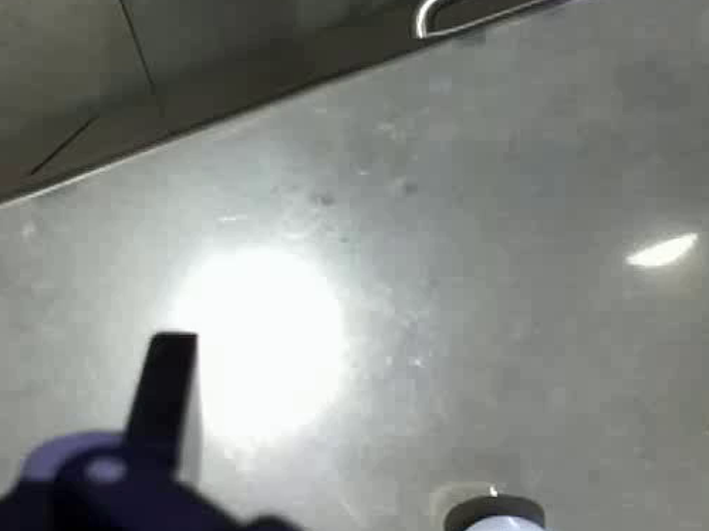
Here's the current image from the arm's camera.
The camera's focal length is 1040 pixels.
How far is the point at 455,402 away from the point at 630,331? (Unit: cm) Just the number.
6.2
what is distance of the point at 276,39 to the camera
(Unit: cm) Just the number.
115.2
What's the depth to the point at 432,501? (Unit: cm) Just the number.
34.9
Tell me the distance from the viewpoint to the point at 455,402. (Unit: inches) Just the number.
13.5
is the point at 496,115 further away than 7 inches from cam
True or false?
true
